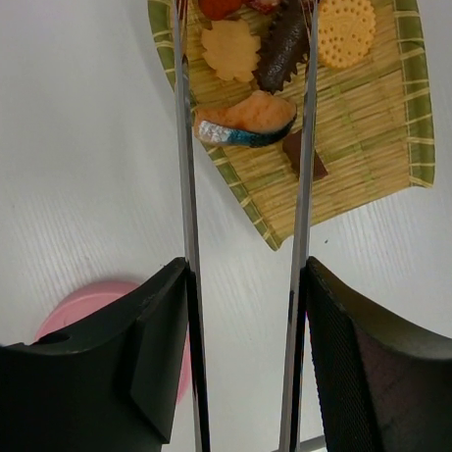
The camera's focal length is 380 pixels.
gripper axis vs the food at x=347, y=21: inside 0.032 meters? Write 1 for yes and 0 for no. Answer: 0
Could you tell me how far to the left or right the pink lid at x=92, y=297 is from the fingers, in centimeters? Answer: left by 11.2 centimeters
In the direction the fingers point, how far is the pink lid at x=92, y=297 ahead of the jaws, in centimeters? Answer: 5.4 centimeters
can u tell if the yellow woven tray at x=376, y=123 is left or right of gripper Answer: right
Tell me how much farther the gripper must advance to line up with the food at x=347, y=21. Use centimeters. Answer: 17.4 centimeters
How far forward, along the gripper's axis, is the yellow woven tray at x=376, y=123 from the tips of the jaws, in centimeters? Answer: 14.5 centimeters
